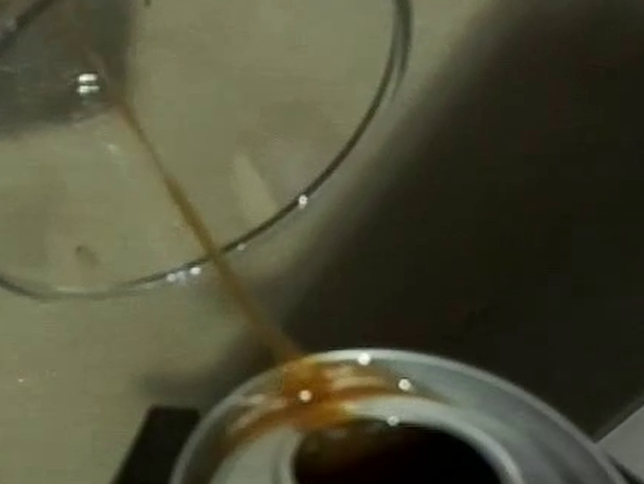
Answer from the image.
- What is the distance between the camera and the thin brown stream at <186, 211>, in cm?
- 18.9 cm
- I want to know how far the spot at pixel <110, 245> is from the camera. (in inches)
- 7.2 in
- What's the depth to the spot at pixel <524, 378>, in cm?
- 67.0 cm
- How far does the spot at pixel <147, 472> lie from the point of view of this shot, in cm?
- 14.3 cm
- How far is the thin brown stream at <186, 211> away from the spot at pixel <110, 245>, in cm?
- 1.5 cm
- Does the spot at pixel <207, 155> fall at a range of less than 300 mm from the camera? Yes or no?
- Yes
